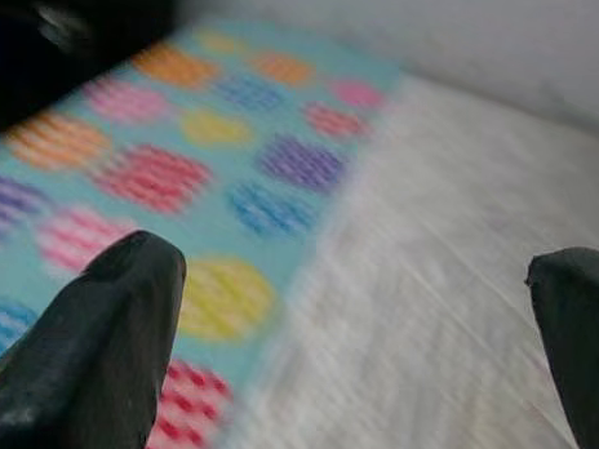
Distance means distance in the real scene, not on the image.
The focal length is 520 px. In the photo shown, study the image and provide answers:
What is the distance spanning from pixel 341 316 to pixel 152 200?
30.2cm

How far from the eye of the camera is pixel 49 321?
0.065 m

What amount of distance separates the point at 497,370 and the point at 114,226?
49.2 cm

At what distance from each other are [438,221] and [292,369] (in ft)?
1.262

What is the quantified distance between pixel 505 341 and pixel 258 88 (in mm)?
667

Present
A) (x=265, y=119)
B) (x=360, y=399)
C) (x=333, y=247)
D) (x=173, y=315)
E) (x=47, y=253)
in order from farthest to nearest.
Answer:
(x=265, y=119) > (x=333, y=247) > (x=47, y=253) > (x=360, y=399) > (x=173, y=315)

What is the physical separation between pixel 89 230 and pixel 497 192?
26.20 inches

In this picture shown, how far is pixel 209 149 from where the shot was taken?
85.0 centimetres

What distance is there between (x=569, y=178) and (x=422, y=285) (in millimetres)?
527

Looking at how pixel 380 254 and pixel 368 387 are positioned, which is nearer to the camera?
pixel 368 387

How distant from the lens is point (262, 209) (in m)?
0.752

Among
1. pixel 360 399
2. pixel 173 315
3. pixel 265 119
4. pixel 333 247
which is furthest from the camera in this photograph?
pixel 265 119

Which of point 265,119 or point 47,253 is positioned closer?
point 47,253

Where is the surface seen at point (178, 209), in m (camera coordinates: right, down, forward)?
(-0.161, -0.019, 0.717)

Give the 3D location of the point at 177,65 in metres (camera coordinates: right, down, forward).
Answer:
(-0.237, -0.310, 1.050)

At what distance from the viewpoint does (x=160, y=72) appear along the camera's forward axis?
3.323 feet

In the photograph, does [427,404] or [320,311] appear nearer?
[427,404]

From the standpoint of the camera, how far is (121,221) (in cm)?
67.9

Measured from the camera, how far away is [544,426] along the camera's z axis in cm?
54.5

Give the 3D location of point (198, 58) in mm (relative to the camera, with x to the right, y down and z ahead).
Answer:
(-205, -335, 1090)

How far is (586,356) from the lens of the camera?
81mm

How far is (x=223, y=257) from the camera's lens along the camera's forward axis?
659 mm

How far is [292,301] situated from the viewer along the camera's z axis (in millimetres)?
622
